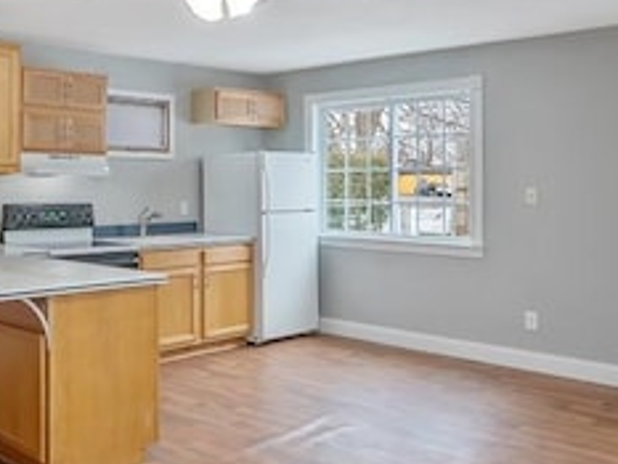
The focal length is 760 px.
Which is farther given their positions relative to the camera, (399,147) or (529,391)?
(399,147)

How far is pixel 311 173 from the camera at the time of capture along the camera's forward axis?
6621 millimetres

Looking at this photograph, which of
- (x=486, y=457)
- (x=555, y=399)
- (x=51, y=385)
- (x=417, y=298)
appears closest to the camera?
(x=51, y=385)

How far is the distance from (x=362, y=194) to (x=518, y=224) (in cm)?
141

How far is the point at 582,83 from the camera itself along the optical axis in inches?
214

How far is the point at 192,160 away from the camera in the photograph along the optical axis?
656 cm

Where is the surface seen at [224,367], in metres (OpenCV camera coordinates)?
(-0.65, 0.97, 5.52)

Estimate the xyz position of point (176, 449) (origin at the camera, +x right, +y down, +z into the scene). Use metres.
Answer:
(-0.69, 1.09, 3.83)

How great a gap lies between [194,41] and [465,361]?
3.08m

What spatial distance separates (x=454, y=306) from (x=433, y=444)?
2.07 m

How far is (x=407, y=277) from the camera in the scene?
6292 millimetres

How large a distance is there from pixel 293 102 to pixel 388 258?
1724mm

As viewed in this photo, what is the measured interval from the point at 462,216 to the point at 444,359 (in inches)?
43.1

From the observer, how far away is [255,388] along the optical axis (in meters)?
4.99

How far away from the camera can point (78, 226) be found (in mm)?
5437

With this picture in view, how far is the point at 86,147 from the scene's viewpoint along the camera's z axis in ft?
17.4

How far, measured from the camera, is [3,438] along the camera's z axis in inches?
134

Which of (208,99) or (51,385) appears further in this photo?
(208,99)

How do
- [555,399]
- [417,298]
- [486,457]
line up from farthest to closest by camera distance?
1. [417,298]
2. [555,399]
3. [486,457]

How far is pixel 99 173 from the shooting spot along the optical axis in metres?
5.39

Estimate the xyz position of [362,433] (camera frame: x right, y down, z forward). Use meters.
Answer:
(0.24, 1.06, 4.22)

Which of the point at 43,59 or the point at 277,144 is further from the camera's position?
the point at 277,144

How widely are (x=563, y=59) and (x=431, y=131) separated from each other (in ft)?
3.75
